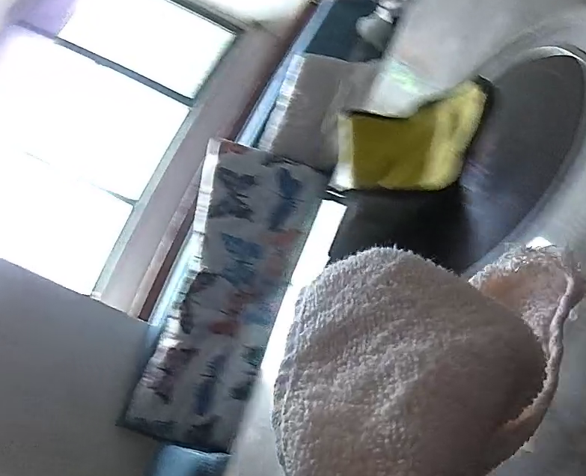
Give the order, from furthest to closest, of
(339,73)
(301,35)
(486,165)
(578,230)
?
1. (301,35)
2. (339,73)
3. (486,165)
4. (578,230)

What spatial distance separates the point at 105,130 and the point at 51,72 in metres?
0.54

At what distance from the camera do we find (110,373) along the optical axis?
1.95 m

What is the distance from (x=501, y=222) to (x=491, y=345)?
260mm

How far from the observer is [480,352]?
0.352ft

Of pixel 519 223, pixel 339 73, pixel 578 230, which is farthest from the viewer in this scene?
pixel 339 73

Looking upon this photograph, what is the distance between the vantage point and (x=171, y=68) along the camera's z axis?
10.617 ft

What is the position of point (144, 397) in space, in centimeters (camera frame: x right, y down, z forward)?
(-51.8, 51.9, 179.7)

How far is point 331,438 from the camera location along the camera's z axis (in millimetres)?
111

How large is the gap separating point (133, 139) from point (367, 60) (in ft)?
4.47

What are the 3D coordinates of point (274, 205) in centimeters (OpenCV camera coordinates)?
(-7.1, -12.2, 208.1)

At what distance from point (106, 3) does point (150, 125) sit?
3.162ft

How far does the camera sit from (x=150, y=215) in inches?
110.31

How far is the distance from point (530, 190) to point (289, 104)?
2024mm

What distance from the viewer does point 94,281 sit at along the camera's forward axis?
2.74 metres

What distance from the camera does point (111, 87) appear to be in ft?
10.12

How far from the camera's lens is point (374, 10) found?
2.67 m

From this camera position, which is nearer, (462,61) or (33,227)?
(462,61)

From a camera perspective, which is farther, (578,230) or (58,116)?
(58,116)

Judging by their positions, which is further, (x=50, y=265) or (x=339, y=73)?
(x=50, y=265)

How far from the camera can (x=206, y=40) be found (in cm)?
335.7

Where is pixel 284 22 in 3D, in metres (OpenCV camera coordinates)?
(-0.087, -1.333, 3.258)

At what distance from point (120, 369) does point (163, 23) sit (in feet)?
7.46
